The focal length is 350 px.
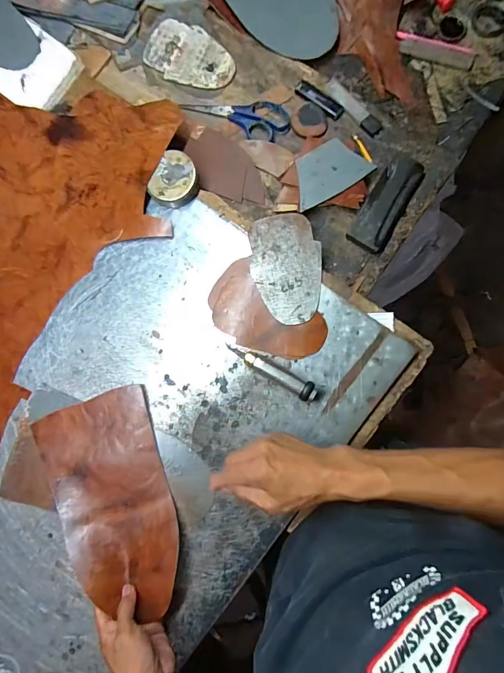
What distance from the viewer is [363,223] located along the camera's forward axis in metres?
0.510

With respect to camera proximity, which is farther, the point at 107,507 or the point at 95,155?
the point at 95,155

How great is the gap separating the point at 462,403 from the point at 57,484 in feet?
4.332

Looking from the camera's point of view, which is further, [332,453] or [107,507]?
[107,507]

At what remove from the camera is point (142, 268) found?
1.719ft

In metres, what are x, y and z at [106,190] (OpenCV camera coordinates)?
(-0.219, -0.219, 0.525)

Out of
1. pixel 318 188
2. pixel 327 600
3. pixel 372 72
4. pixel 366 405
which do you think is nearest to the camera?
pixel 327 600

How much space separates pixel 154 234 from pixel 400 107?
1.454ft

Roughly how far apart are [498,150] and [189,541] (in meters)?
1.671

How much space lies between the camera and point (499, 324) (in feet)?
4.471

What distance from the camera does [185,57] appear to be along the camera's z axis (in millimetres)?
569

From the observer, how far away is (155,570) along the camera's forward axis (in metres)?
0.459

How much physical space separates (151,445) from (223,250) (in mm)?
296

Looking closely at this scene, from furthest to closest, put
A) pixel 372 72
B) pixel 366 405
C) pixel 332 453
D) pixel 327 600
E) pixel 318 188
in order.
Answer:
pixel 372 72 → pixel 318 188 → pixel 366 405 → pixel 332 453 → pixel 327 600

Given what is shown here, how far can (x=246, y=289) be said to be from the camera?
1.634 feet

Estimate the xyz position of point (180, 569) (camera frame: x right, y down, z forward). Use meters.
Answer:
(-0.097, 0.316, 0.477)

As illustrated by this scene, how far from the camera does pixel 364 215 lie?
51.4cm

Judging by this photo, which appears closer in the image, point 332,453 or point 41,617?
point 332,453

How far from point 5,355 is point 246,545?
17.38 inches

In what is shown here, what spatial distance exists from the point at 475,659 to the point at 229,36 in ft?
2.516

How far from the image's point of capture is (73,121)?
0.538 meters

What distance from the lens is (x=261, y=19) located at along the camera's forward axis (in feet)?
1.883

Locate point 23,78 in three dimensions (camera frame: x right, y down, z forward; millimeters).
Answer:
(-353, -399, 539)
